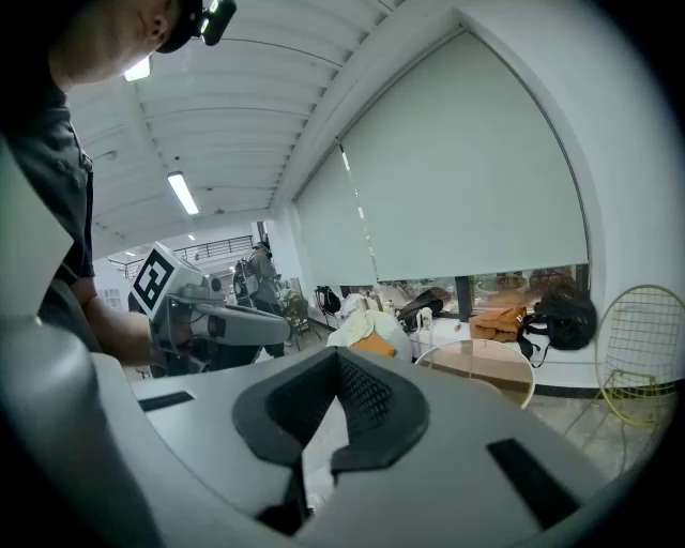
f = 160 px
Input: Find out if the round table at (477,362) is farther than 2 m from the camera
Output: no
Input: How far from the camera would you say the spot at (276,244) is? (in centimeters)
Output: About 407.0 cm from the camera.
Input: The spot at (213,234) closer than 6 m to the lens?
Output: yes
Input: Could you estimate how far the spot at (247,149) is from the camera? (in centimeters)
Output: Estimated at 175.3 cm.
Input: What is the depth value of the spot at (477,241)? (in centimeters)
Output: It's roughly 88.4 cm from the lens.
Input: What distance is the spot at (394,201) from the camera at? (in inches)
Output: 53.8 in or so.
